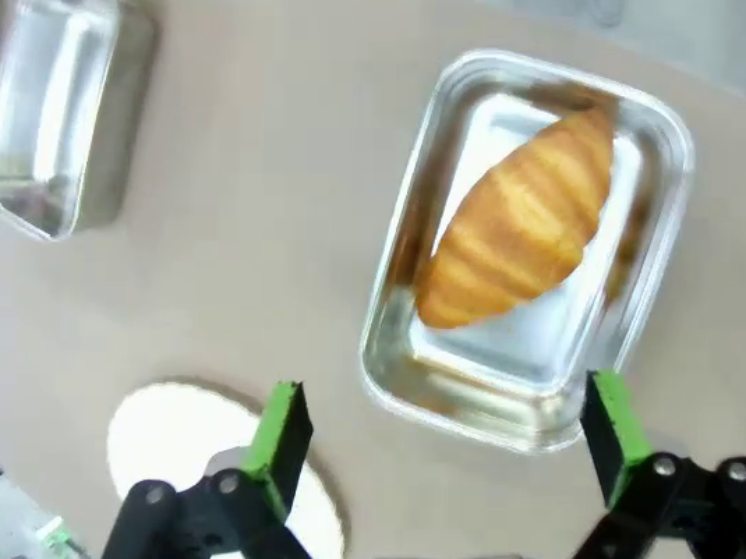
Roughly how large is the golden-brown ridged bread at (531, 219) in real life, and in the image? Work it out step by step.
True span ≈ 14.0 cm
Opposite edges: (426, 324), (613, 138)
Span in pixels = √((613 − 426)² + (324 − 138)²) = 264 px
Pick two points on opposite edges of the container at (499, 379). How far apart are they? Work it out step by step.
True span ≈ 13.0 cm
Opposite edges: (394, 214), (654, 294)
Span in pixels = √((654 − 394)² + (294 − 214)²) = 272 px
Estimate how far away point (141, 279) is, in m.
0.338
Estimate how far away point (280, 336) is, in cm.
32.1
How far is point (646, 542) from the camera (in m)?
0.073
